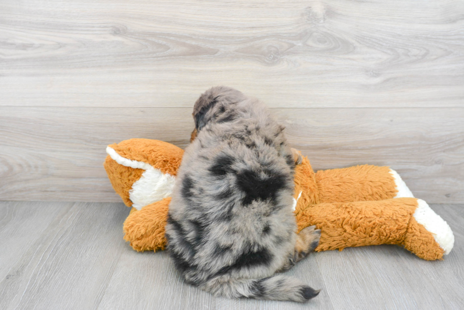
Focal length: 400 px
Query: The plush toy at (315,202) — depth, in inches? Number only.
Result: 22.3
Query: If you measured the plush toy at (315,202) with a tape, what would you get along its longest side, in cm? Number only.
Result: 45.0
